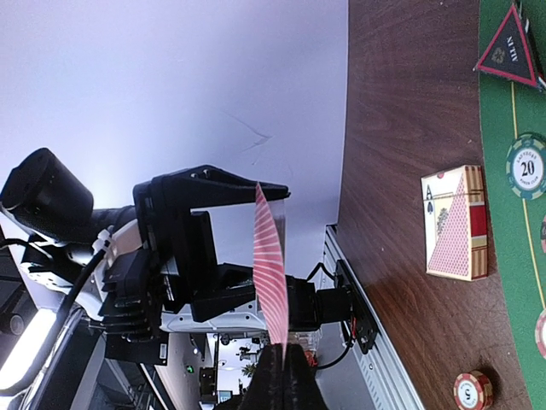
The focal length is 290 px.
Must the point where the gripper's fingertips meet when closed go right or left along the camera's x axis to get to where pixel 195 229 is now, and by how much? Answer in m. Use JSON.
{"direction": "left", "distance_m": 0.063}

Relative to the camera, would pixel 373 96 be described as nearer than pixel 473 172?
No

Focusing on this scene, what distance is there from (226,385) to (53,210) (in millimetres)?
4014

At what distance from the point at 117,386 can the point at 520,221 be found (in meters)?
5.115

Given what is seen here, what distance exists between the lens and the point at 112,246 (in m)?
0.148

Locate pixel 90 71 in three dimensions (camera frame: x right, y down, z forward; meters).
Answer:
(-0.393, -0.276, 0.476)

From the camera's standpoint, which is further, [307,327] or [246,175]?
[246,175]

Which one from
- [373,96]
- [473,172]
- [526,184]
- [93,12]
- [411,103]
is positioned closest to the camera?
[526,184]

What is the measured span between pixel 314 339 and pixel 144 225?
75.7cm

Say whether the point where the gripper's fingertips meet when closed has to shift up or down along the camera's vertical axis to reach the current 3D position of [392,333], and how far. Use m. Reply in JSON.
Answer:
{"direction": "down", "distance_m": 0.123}

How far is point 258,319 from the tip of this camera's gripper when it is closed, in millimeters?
368

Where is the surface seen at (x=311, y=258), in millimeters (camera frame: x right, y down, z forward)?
(86, 139, 713)

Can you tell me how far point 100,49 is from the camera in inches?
18.11

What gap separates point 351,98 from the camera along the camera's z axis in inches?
18.70

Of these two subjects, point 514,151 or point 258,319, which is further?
point 258,319

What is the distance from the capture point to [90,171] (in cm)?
57.3

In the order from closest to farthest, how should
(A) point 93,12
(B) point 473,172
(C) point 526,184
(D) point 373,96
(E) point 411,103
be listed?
(C) point 526,184
(B) point 473,172
(E) point 411,103
(D) point 373,96
(A) point 93,12

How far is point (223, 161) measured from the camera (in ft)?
1.944

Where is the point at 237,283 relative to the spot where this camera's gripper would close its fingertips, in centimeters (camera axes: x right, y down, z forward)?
(-3.4, 1.2, 14.0)

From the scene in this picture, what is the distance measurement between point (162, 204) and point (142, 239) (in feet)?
0.102

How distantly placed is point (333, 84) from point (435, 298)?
0.428m

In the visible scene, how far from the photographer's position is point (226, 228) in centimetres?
67.1

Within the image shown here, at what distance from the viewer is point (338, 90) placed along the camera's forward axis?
20.92 inches

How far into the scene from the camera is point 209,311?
0.645 ft

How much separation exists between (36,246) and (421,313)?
1.308 feet

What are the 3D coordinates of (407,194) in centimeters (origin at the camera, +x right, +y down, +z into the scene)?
(15.3, -1.0, 31.8)

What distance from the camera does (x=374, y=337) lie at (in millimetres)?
397
